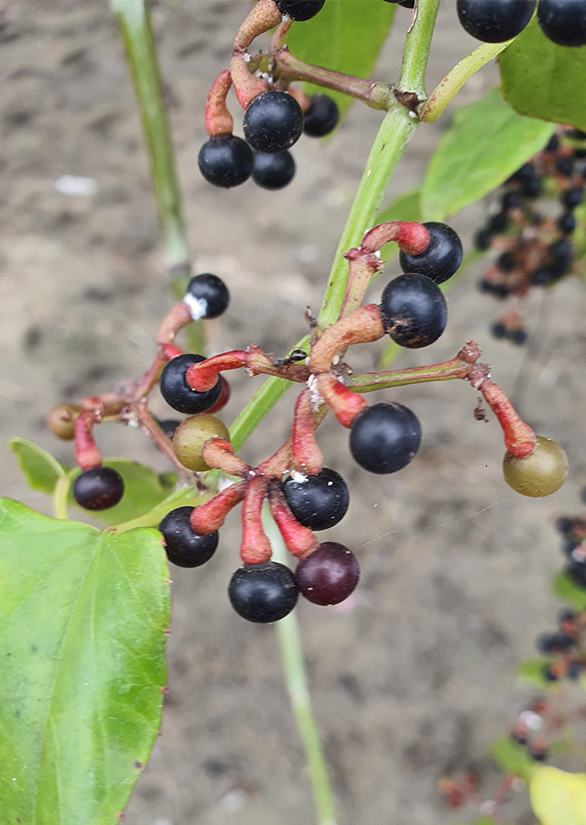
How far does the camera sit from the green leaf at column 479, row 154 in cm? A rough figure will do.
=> 18
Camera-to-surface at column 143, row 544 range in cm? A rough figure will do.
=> 11
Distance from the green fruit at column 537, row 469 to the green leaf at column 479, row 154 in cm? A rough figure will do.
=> 8
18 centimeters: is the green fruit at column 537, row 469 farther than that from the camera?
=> no
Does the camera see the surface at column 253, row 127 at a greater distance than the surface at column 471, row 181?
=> no
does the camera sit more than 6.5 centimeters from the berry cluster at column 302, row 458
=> yes
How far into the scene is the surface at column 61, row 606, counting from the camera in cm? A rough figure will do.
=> 12
